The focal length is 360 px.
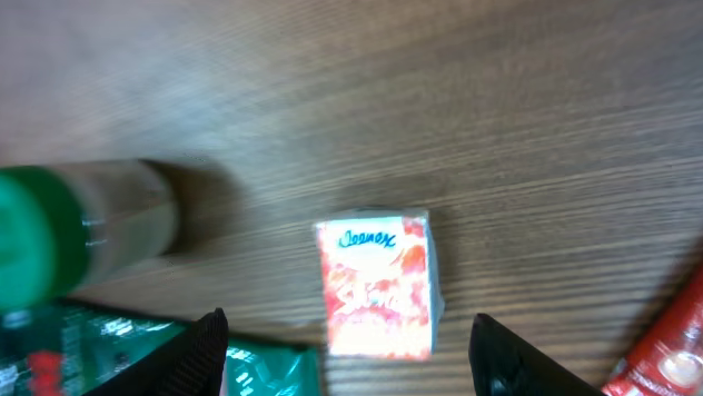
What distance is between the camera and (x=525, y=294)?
18.7 cm

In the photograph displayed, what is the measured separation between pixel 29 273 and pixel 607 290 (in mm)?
273

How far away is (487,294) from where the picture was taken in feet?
0.628

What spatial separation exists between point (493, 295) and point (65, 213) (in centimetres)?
21.2

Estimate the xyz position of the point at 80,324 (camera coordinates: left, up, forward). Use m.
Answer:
(0.199, -0.093, 0.261)

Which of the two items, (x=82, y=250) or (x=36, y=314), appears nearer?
(x=82, y=250)

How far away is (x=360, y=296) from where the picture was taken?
0.174 meters

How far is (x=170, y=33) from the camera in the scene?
21.7 centimetres

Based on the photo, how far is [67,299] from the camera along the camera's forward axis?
27.4 centimetres

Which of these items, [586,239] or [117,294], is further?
[117,294]

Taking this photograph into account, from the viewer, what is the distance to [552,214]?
178 millimetres

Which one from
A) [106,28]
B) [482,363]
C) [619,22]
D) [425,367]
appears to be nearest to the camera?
[482,363]

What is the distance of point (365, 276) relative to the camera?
0.564 ft

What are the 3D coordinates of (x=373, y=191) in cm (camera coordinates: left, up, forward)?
(-1.2, 0.3, 19.9)

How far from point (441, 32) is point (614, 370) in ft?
0.624

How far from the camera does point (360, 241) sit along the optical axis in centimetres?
17.1

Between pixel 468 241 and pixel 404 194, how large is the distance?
0.138ft

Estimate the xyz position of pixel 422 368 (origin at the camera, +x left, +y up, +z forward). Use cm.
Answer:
(-4.1, -9.9, 20.8)

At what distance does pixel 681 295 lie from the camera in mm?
165

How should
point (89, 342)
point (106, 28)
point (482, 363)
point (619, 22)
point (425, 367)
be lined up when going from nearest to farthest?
1. point (482, 363)
2. point (619, 22)
3. point (425, 367)
4. point (106, 28)
5. point (89, 342)

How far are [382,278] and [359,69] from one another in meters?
0.109

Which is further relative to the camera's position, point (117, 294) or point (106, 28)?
point (117, 294)

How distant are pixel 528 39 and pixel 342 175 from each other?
11.3 centimetres
